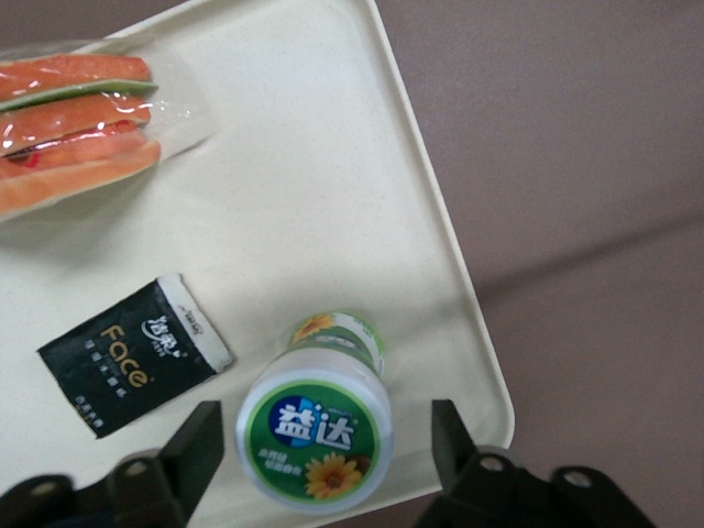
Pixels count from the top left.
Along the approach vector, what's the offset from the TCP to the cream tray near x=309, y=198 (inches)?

roughly 2.7 inches

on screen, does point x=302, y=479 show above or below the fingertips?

below

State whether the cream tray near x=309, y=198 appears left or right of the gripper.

left

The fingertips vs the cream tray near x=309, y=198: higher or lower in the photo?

lower

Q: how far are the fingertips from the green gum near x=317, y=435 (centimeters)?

roughly 1.7 centimeters

